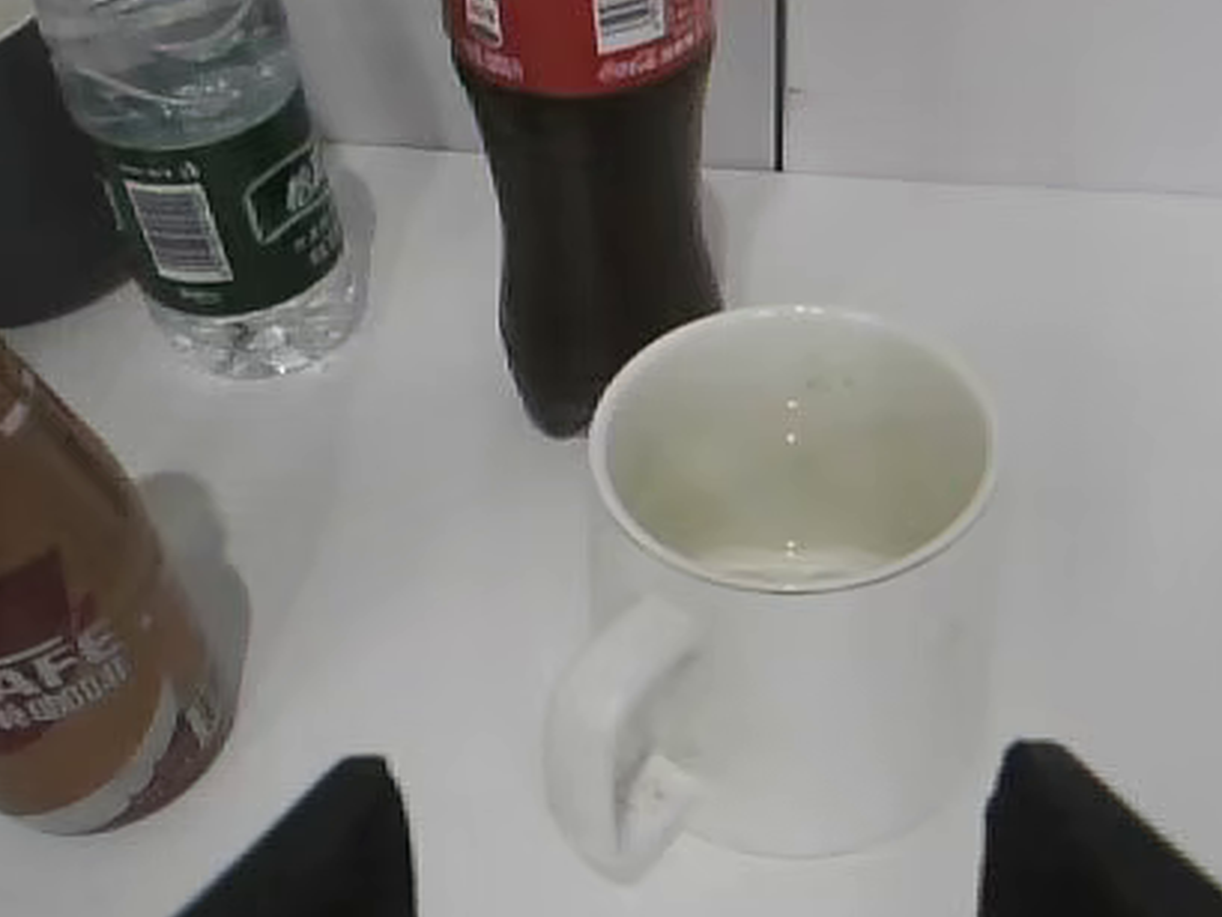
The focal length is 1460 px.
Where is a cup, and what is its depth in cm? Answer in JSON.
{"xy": [775, 694], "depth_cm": 26.8}
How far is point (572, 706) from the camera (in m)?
0.256
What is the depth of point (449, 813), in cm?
31.9
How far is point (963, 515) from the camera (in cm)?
26.4
